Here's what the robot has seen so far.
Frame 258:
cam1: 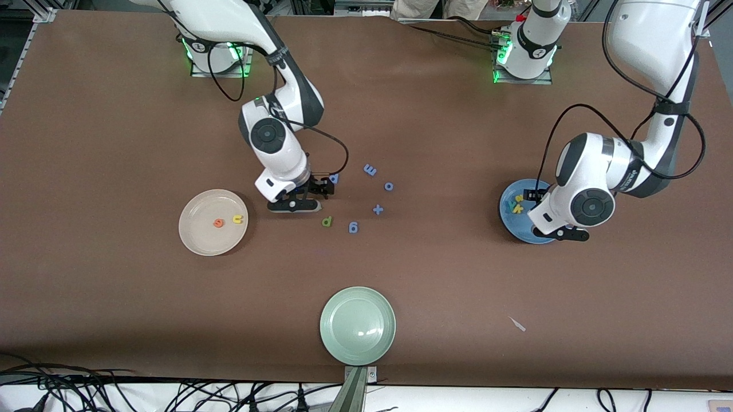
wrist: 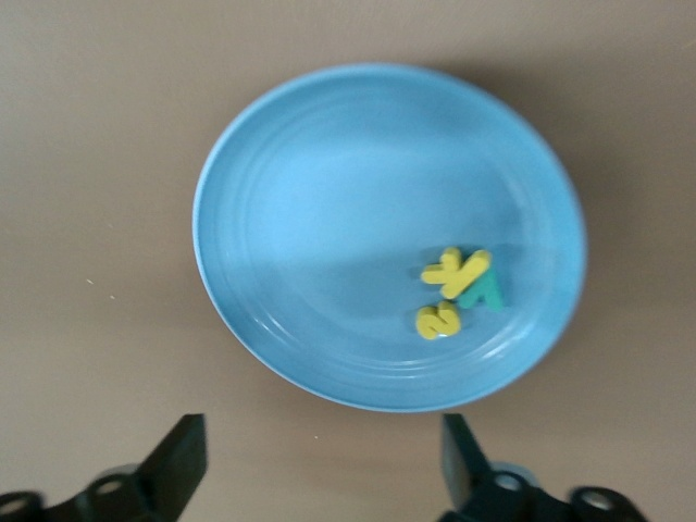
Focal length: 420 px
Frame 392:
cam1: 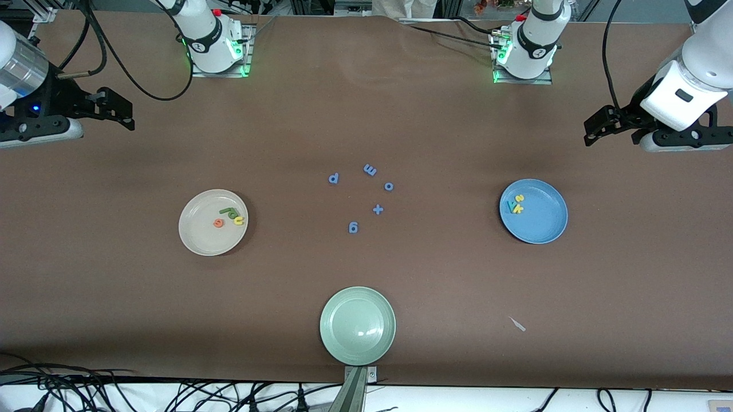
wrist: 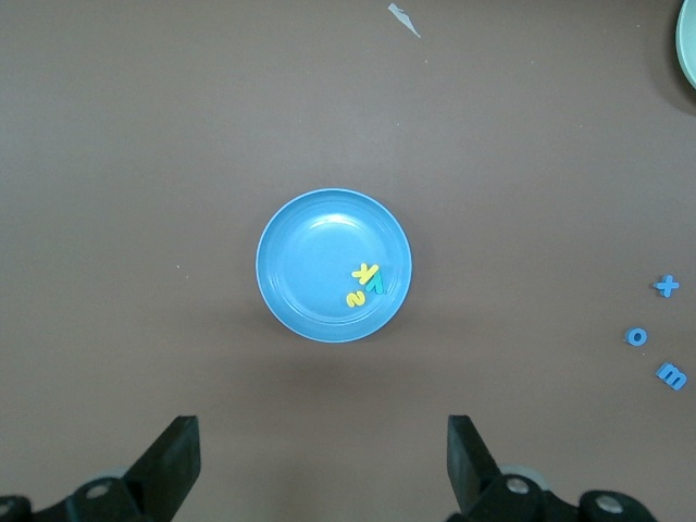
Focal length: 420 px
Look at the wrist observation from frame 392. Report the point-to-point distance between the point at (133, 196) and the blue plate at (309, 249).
241 millimeters
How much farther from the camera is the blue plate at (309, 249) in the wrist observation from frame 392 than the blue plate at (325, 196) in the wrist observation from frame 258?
328 millimeters
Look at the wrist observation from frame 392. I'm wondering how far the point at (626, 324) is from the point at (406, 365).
305 millimeters
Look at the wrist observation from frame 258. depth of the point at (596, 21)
168 millimeters
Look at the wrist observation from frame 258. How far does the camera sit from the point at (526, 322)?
222 millimeters
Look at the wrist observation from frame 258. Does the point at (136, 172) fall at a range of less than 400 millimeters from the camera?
yes
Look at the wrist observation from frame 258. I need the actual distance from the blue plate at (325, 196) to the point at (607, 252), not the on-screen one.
148 millimeters
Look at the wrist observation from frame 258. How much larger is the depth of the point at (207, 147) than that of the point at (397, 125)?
33 millimeters
